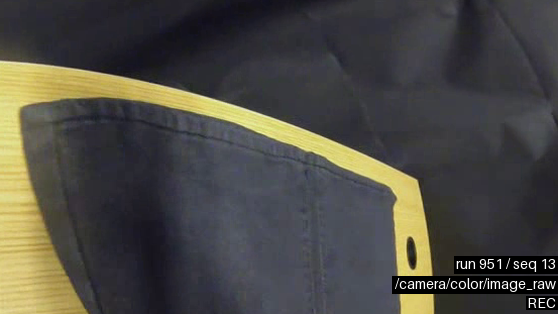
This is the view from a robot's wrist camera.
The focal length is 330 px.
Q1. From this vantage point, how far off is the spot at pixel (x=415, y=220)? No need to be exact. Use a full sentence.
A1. From where the picture was taken, the spot at pixel (x=415, y=220) is about 59 centimeters away.

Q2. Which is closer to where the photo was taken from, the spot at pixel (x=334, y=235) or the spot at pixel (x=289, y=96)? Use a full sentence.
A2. Of the two, the spot at pixel (x=334, y=235) and the spot at pixel (x=289, y=96), the one nearest the camera is the spot at pixel (x=334, y=235).

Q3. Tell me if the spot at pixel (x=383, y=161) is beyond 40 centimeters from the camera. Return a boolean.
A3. true

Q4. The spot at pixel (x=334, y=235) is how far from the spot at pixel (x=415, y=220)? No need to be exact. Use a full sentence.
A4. The spot at pixel (x=415, y=220) and the spot at pixel (x=334, y=235) sit about 35 centimeters from each other.

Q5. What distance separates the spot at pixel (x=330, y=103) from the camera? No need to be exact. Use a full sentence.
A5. Along the camera's viewing axis, the spot at pixel (x=330, y=103) is 77 centimeters out.

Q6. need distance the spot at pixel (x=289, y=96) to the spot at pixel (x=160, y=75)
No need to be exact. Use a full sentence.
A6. The direct distance between the spot at pixel (x=289, y=96) and the spot at pixel (x=160, y=75) works out to 31 centimeters.

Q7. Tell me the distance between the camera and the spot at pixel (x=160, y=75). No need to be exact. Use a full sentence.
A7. As far as I can tell, the spot at pixel (x=160, y=75) is 72 centimeters from the camera.

